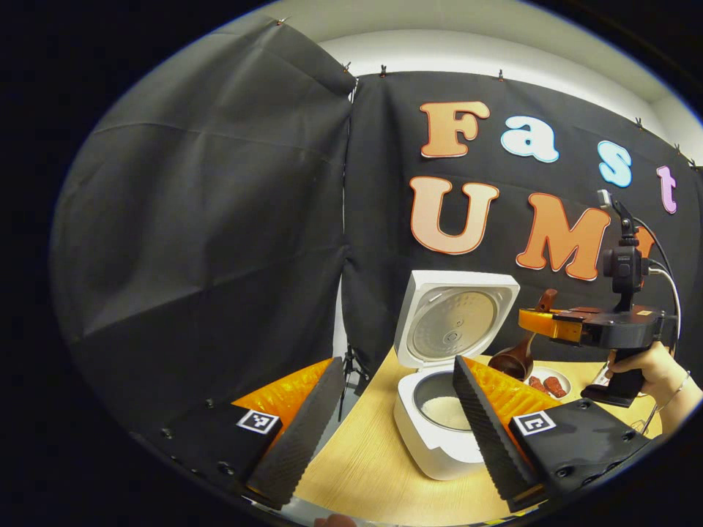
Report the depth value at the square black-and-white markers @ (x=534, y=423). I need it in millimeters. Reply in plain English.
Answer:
Around 46 millimetres.
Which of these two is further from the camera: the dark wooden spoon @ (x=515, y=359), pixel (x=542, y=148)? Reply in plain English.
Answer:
That's pixel (x=542, y=148).
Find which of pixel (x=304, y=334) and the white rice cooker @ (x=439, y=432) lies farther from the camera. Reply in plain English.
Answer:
The more distant is pixel (x=304, y=334).
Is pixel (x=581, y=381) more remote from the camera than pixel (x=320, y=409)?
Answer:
yes
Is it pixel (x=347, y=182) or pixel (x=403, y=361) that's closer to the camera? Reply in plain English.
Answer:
Pixel (x=403, y=361), I think.
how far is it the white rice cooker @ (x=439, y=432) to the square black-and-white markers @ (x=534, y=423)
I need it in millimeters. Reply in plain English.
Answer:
Roughly 349 millimetres.
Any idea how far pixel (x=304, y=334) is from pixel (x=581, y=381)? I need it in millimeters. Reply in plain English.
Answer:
That's roughly 1025 millimetres.
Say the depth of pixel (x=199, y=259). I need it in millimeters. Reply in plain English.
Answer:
It's about 423 millimetres away.
